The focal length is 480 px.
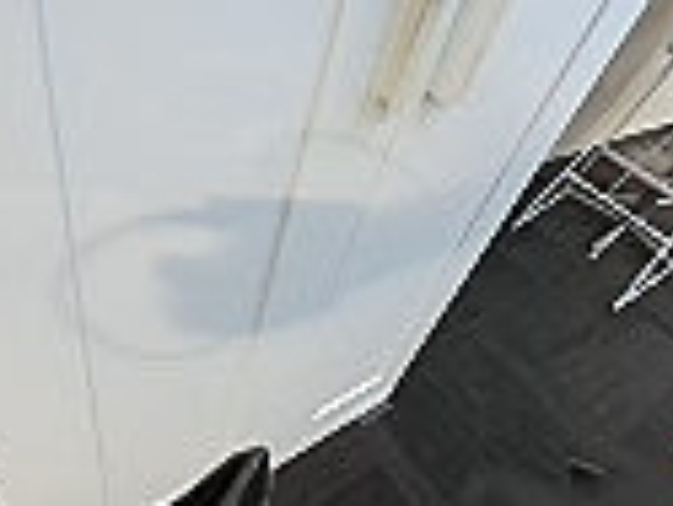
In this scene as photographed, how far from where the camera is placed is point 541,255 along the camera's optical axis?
194.2 centimetres

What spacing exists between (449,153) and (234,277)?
0.967ft

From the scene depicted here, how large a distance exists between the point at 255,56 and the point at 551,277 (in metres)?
1.776

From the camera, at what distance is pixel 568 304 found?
175.7 cm

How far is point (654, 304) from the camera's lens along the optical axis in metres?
1.886

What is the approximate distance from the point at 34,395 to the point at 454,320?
1.316 metres

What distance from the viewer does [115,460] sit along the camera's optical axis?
589 mm

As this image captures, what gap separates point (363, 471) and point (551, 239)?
1.378 meters

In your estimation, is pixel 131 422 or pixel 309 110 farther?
pixel 131 422

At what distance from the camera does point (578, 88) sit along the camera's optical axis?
668 mm

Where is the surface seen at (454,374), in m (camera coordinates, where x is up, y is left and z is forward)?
(-0.353, -0.344, 1.397)

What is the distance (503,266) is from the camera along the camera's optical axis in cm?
182.6

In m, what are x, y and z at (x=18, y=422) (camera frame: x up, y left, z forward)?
(-0.153, 0.285, 0.422)

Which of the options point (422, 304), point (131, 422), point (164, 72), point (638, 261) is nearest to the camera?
point (164, 72)

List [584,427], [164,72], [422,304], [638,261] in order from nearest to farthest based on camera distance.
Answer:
[164,72] → [422,304] → [584,427] → [638,261]

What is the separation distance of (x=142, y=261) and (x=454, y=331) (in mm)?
1272

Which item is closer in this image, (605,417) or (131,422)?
(131,422)

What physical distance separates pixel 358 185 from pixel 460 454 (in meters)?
0.961

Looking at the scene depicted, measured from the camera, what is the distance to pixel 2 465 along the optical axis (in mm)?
457

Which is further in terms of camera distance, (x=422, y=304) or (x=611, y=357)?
(x=611, y=357)

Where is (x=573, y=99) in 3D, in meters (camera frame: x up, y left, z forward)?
(0.213, -0.329, 0.680)

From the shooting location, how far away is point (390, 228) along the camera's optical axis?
62.4cm

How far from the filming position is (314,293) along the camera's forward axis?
0.620 meters
